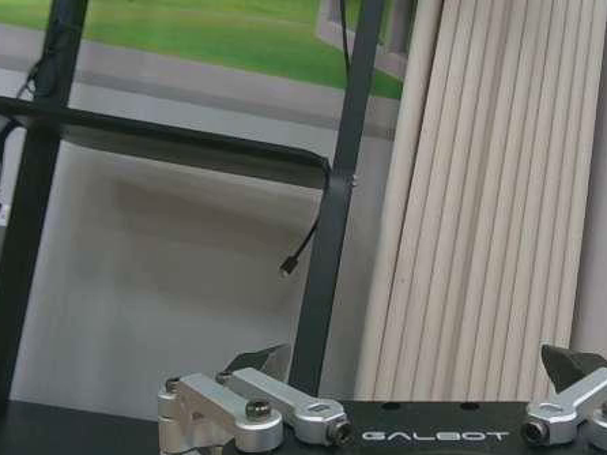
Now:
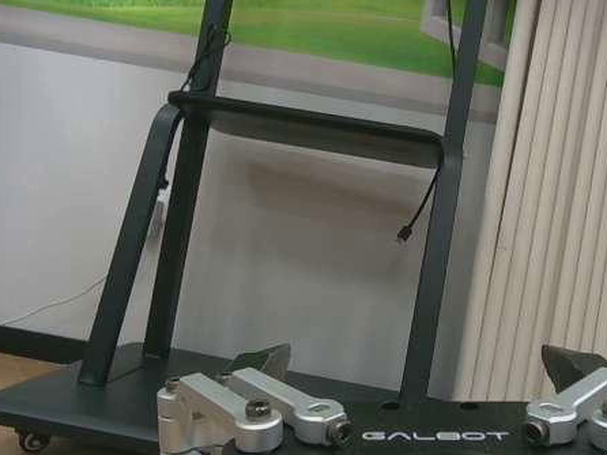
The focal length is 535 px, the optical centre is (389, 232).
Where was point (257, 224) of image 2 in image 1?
[124, 251]
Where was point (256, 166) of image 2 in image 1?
[123, 185]
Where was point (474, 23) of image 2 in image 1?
[369, 31]
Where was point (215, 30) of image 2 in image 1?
[62, 26]
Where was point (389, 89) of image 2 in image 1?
[279, 99]
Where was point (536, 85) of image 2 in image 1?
[437, 97]
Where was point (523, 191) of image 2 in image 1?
[423, 215]
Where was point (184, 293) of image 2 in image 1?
[33, 334]
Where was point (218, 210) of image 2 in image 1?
[76, 236]
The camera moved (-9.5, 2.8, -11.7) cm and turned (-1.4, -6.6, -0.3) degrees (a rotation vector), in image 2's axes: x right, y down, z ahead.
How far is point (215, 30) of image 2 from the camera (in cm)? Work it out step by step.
Same point in image 1: (62, 26)
Lens distortion: small
Corrected for the turn = (62, 26) rotated by (1.4, 6.6, 0.3) degrees = (140, 22)
Disparity in x = 140 - 215 = -75 px
Pixels from centre = 140 - 389 = -249 px
Depth = (focal length * move right - pixels from centre * move ahead) / disparity = (535 * (-9.5) - (-249) * (-11.7)) / (-75) = (-5082.5 - 2913.3) / (-75) = -7995.8 / (-75) = 106.6 cm
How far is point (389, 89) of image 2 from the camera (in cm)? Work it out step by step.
Same point in image 1: (279, 99)
Lens distortion: small
Corrected for the turn = (279, 99) rotated by (1.4, 6.6, 0.3) degrees = (342, 87)
Disparity in x = 342 - 389 = -47 px
Pixels from centre = 342 - 389 = -47 px
Depth = (focal length * move right - pixels from centre * move ahead) / disparity = (535 * (-9.5) - (-47) * (-11.7)) / (-47) = (-5082.5 - 549.9) / (-47) = -5632.4 / (-47) = 119.8 cm
